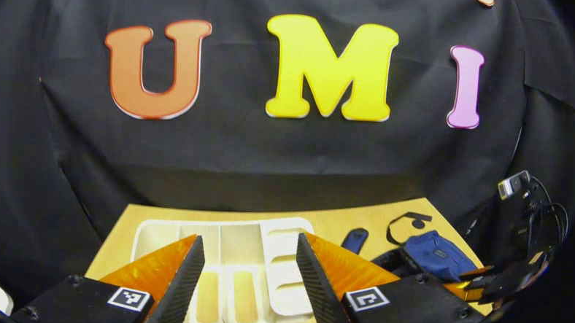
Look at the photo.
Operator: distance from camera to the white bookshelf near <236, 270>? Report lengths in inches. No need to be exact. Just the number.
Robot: 19
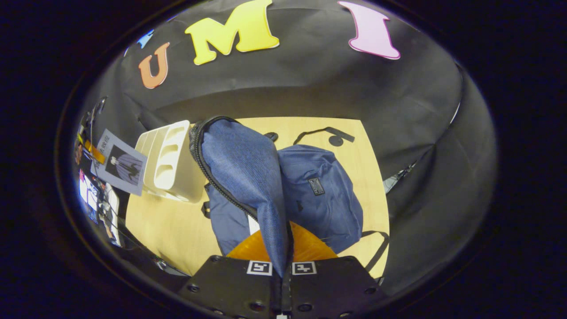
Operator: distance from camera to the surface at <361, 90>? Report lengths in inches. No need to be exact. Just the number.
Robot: 15
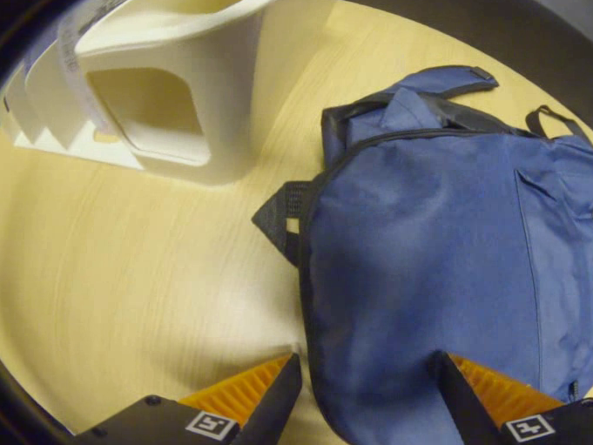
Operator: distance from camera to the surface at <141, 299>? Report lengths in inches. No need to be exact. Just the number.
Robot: 8
